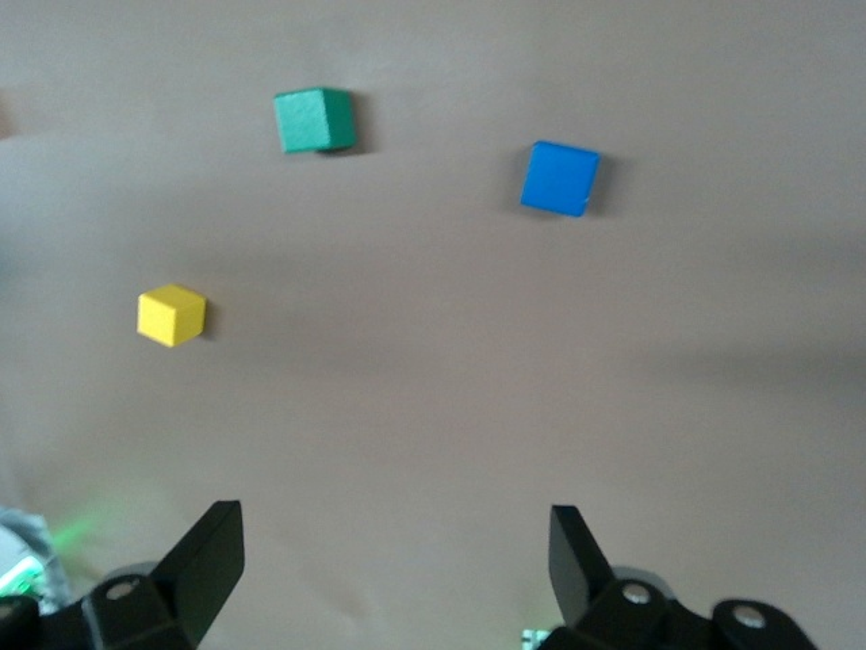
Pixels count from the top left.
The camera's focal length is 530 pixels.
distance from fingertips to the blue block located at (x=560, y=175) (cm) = 31.9
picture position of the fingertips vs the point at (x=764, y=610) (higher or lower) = higher
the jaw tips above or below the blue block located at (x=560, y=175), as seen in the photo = below
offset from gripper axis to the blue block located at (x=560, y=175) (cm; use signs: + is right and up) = [11.0, 14.8]
